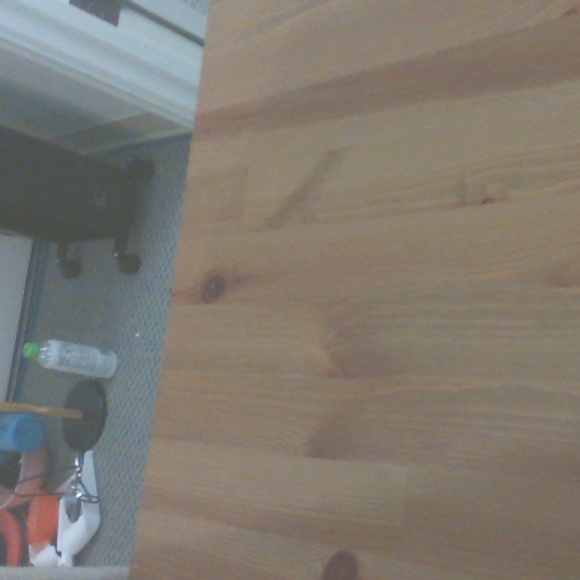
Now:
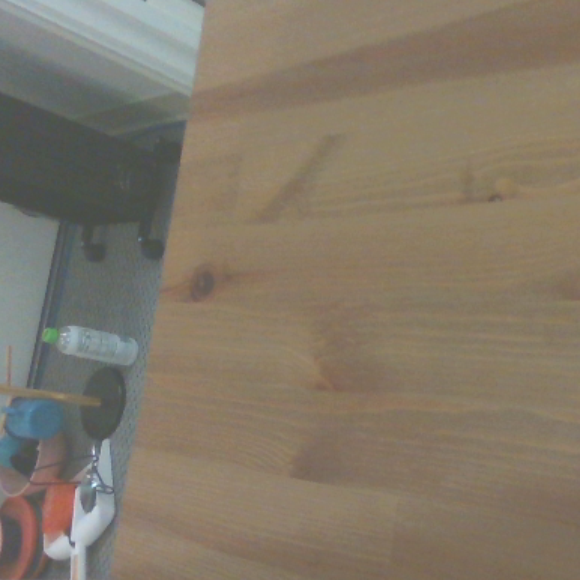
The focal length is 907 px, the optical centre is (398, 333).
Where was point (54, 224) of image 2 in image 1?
[28, 242]
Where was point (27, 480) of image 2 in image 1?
[11, 492]
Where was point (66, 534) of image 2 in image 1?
[52, 544]
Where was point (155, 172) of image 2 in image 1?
[131, 187]
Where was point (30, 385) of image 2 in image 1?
[10, 400]
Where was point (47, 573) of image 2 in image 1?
out of view
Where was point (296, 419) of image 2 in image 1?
[310, 405]
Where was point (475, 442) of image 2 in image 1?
[476, 416]
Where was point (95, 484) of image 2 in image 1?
[80, 494]
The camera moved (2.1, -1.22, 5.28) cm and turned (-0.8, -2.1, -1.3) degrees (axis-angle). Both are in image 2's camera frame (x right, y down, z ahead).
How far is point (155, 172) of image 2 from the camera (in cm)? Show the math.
Same point in image 1: (131, 187)
Lens distortion: small
Corrected for the turn = (131, 187) rotated by (0.8, 2.1, 1.3) degrees = (170, 170)
Shift in x = 170 - 155 = 15 px
Pixels from centre = 170 - 398 = -228 px
Depth = (focal length · move right - pixels from centre · move ahead) / shift = (907 · 2.1 - (-228) · 5.28) / 15 = (1904.7 - (-1203.84)) / 15 = 3108.54 / 15 = 207.2 cm
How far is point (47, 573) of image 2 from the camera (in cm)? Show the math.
Same point in image 1: out of view, so can't triangulate
Depth ≈ 211.9 cm
